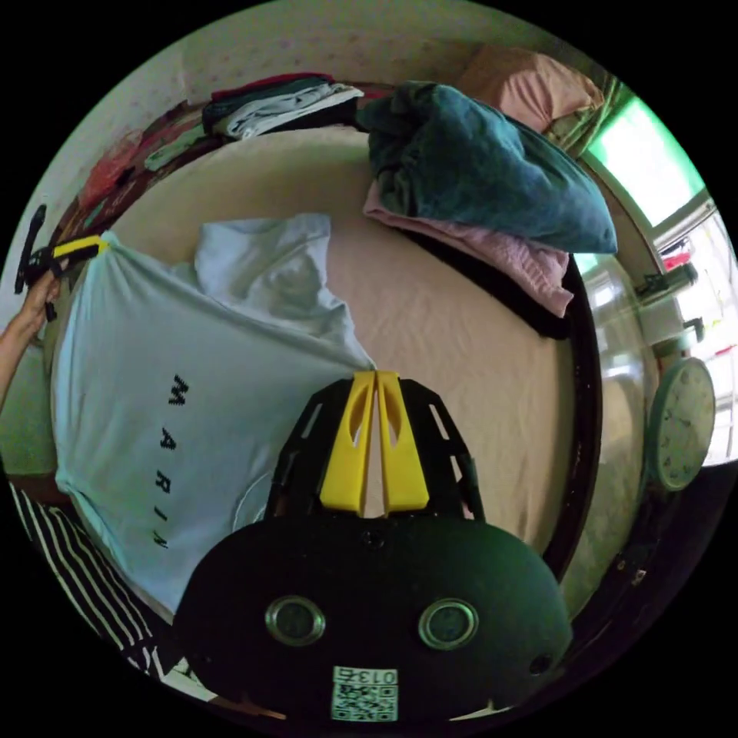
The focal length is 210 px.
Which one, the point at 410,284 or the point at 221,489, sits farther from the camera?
the point at 410,284

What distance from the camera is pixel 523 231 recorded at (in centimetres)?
15.8

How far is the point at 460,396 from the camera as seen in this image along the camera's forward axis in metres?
0.20

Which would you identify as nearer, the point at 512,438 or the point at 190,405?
the point at 190,405

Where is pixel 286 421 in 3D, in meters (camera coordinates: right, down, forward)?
(-0.070, 0.037, 0.166)

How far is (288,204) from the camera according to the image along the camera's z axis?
0.21 m

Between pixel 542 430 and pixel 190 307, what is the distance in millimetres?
413

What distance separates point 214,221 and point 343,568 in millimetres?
354

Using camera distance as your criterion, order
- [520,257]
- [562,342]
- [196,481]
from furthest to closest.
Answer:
1. [562,342]
2. [520,257]
3. [196,481]

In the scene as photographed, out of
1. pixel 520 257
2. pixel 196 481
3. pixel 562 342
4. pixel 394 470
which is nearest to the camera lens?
pixel 394 470

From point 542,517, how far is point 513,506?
2.87 inches

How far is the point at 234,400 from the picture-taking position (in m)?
0.16

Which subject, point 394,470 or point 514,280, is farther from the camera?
point 514,280

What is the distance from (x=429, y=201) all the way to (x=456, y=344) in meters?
0.14

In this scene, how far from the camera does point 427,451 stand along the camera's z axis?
0.241ft

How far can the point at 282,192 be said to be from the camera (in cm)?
21.3

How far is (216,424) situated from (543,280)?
37.3cm

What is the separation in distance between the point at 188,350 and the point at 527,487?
38.9cm

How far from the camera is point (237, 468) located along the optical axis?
154 millimetres

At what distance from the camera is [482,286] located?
222 millimetres

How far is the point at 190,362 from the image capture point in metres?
0.15

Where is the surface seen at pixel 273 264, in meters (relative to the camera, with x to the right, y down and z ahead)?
(-0.098, -0.110, 0.184)

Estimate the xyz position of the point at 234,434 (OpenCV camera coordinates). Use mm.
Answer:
(-116, 50, 156)
